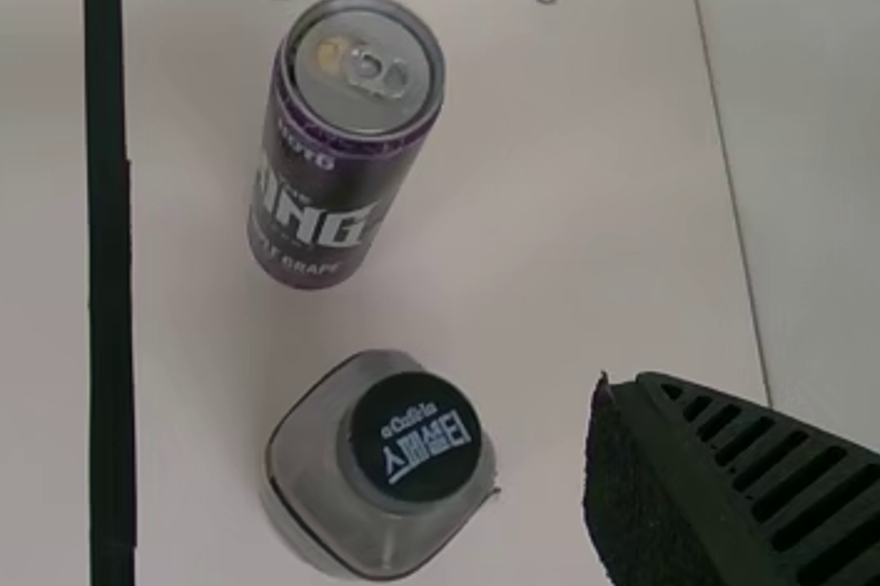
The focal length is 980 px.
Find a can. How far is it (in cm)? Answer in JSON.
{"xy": [357, 71], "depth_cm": 31.9}
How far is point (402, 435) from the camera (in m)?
0.276
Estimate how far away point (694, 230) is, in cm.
49.1
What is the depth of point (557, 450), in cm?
45.2
